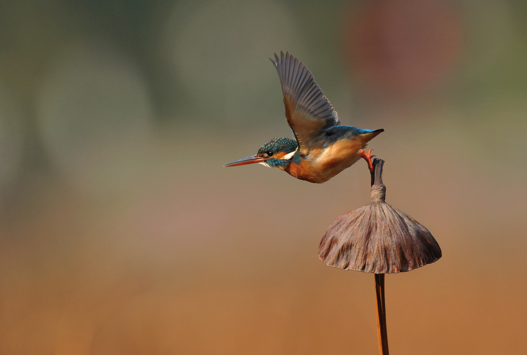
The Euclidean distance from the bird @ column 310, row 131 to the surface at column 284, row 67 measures 6.9 cm.
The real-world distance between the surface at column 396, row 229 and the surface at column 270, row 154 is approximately 14.4 cm.
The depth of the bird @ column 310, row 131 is 47.6 cm.
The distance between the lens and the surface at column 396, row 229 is 44.0 cm.
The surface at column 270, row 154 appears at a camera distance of 48.3 cm.
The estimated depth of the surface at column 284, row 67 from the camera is 45.3 cm.
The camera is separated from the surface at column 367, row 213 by 45.9 cm.
